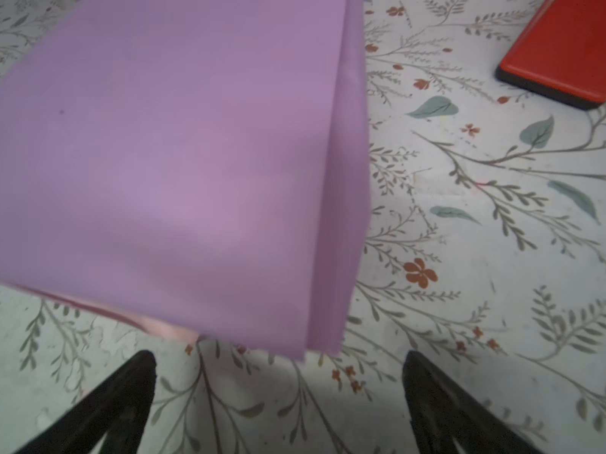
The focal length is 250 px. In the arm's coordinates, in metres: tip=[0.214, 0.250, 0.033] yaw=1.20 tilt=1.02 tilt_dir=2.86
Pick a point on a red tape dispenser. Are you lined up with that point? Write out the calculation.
Red tape dispenser: at (571, 57)
Going straight down, the gripper lands at: (284, 368)
Error right in the picture ≈ 0.177 m
Error up in the picture ≈ 0.149 m
Picture right, in the arm's axes = (cos(yaw), sin(yaw)) = (cos(1.20), sin(1.20)) = (0.362, 0.932)
Picture up, in the arm's axes = (-sin(yaw), cos(yaw)) = (-0.932, 0.362)
Move = error right · picture right + error up · picture up = 0.177 · (0.362, 0.932) + 0.149 · (-0.932, 0.362) = (-0.075, 0.219) m
New position = tip + move = (0.214, 0.250) + (-0.075, 0.219) = (0.139, 0.469) m
Length of the move = √((-0.075)² + 0.219²) = 0.231 m
Lined up (within 0.02 m)? 0.231 ≥ 0.02, so no
